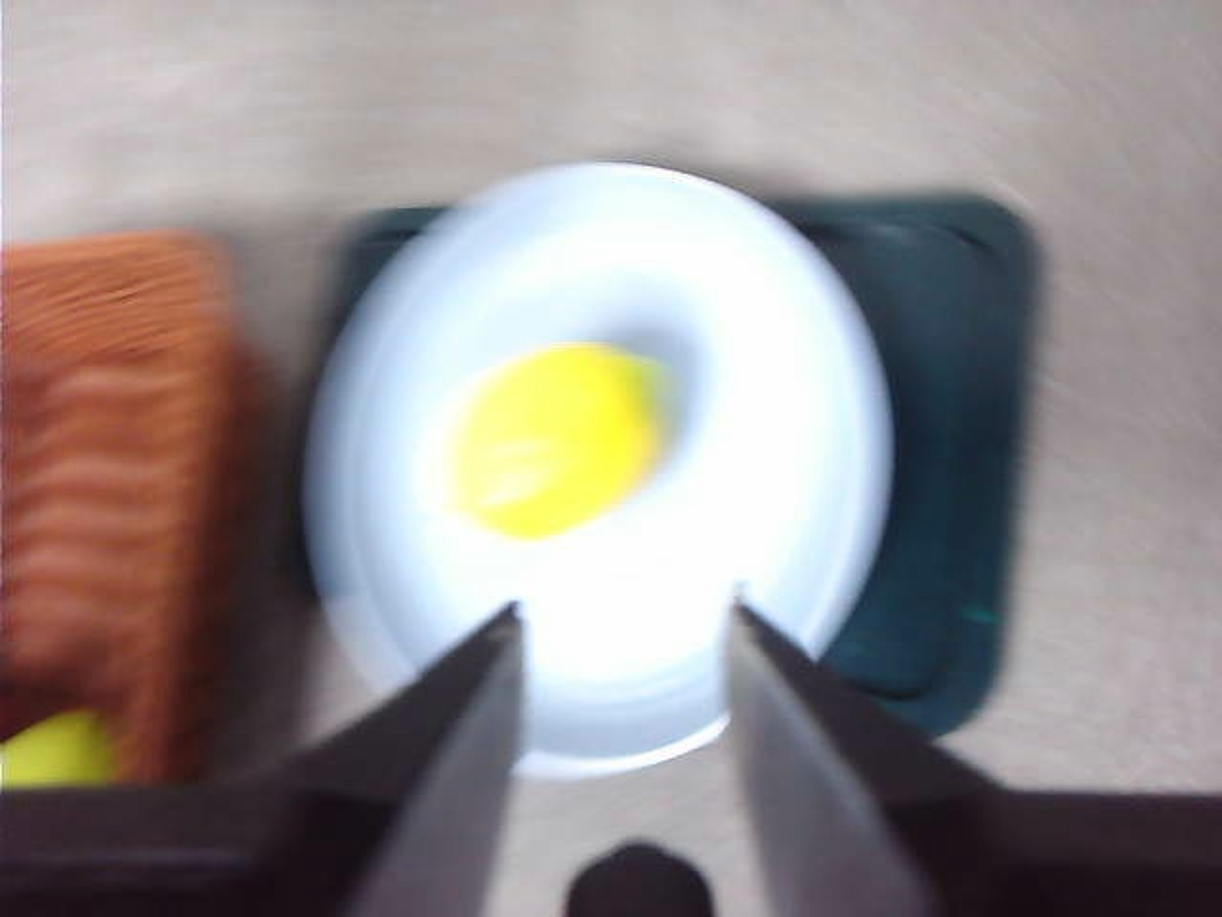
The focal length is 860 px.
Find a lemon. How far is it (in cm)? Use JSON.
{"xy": [562, 430], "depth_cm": 24.7}
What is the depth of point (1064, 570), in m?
0.242
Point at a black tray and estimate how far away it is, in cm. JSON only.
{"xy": [940, 268], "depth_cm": 26.2}
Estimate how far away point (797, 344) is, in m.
0.264
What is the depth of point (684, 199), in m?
0.272
